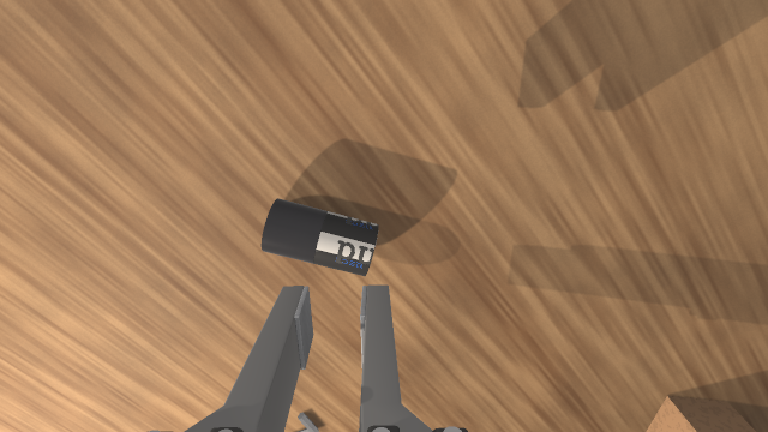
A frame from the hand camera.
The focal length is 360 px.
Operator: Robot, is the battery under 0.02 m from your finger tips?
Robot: No
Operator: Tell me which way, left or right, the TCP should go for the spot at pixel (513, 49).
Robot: right
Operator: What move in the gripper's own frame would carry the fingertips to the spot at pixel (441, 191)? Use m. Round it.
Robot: right by 0.05; up by 0.03; forward by 0.06
